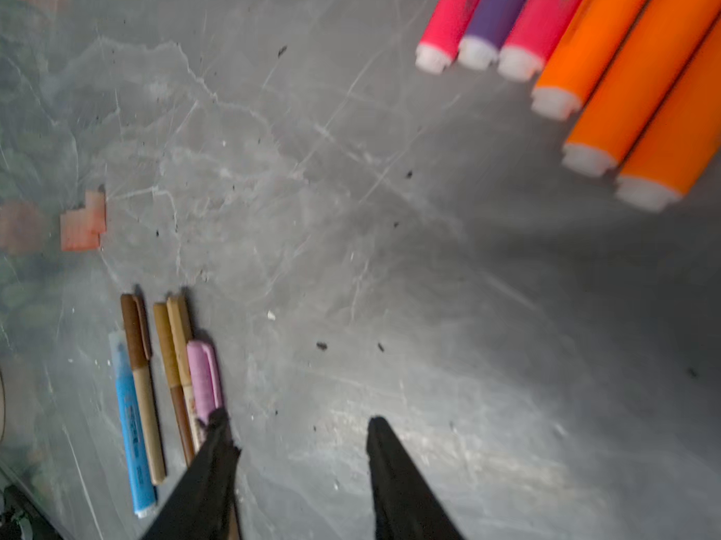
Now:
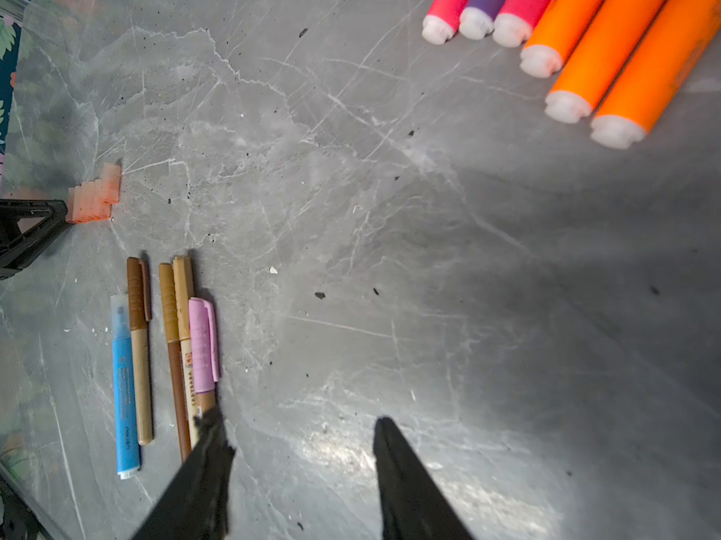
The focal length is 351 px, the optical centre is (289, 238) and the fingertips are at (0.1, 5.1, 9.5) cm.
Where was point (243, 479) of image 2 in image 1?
[258, 525]
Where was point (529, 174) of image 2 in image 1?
[545, 230]
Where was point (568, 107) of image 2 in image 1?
[589, 159]
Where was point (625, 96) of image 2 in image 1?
[656, 153]
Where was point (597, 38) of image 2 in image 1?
[621, 81]
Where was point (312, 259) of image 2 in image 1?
[311, 306]
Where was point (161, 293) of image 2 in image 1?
[158, 334]
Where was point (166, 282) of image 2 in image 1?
[162, 324]
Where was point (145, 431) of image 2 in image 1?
[157, 471]
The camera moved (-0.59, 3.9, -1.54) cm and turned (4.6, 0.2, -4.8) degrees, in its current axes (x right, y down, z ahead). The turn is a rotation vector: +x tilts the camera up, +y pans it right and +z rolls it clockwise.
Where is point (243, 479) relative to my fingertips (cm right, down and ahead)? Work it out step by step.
Match in image 1: (258, 525)
Lens distortion: small
Corrected for the turn = (258, 525) rotated by (-4.6, -0.2, 4.8) degrees = (228, 572)
Shift in y = 572 - 479 = 93 px
Pixels from centre = 572 - 238 = 334 px
Depth = (focal length × move down - pixels from centre × move ahead) / shift = (351 × 3.9 - 334 × (-1.54)) / 93 = (1368.9 - (-514.36)) / 93 = 1883.26 / 93 = 20.3 cm
Right of the camera ≈ -2.7 cm
Down from the camera ≈ 13.1 cm
Offset = (right, down, depth) - fingertips = (-2.7, 13.1, 20.3) - (0.1, 5.1, 9.5) = (-2.8, 8.0, 10.8) cm
Between the fingers? no
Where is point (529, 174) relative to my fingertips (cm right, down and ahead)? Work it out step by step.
Match in image 1: (545, 230)
Lens distortion: small
Corrected for the turn = (545, 230) rotated by (-4.6, -0.2, 4.8) degrees = (543, 280)
Shift in y = 280 - 174 = 106 px
Pixels from centre = 280 - 238 = 42 px
Depth = (focal length × move down - pixels from centre × move ahead) / shift = (351 × 3.9 - 42 × (-1.54)) / 106 = (1368.9 - (-64.68)) / 106 = 1433.58 / 106 = 13.5 cm
Right of the camera ≈ 9.2 cm
Down from the camera ≈ -2.3 cm
Offset = (right, down, depth) - fingertips = (9.2, -2.3, 13.5) - (0.1, 5.1, 9.5) = (9.1, -7.4, 4.0) cm
Between the fingers? no
